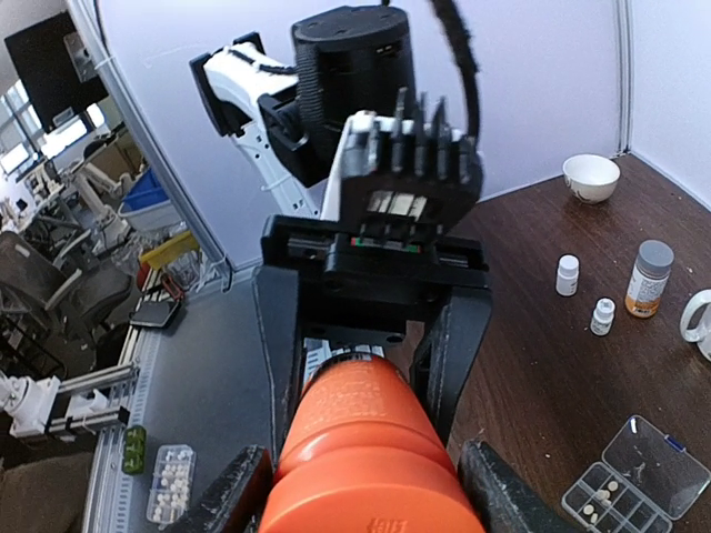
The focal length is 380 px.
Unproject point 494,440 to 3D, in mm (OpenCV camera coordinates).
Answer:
(162, 214, 403)

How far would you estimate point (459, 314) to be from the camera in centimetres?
14.3

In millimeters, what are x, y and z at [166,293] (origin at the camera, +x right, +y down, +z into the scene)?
(-486, 74, 853)

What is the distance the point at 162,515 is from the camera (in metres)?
0.414

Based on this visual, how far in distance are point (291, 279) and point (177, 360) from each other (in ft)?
2.117

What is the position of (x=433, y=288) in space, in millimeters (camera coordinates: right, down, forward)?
(30, 10, 153)

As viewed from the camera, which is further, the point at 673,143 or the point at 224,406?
the point at 673,143

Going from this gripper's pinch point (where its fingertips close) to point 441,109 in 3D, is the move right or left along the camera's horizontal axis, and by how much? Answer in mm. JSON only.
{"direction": "right", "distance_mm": 17}

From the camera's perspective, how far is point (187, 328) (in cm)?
72.8

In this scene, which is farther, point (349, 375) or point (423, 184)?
point (349, 375)

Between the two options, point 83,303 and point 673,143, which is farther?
point 83,303

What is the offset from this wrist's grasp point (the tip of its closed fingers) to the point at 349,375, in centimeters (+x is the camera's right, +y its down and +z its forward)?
(-0.6, -1.5, 3.7)

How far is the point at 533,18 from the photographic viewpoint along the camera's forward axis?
57.6 centimetres

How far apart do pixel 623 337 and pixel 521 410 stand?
186 mm

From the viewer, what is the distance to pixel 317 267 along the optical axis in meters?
0.161

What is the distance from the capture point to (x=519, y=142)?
74.2 cm

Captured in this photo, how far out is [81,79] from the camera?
0.568 m

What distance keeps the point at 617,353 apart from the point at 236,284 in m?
0.722

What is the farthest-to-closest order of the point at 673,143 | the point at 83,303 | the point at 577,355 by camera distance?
the point at 83,303 → the point at 673,143 → the point at 577,355

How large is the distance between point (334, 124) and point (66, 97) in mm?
738

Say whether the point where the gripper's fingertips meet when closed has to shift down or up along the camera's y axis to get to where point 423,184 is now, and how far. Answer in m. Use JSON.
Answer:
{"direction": "up", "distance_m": 0.072}

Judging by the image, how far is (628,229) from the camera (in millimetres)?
568

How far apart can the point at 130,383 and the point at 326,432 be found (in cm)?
76.1

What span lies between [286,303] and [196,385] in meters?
0.570

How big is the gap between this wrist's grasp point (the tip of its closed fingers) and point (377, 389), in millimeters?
27

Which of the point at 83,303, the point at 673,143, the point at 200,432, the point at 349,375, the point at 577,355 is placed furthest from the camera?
the point at 83,303

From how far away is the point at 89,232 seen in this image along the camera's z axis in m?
1.816
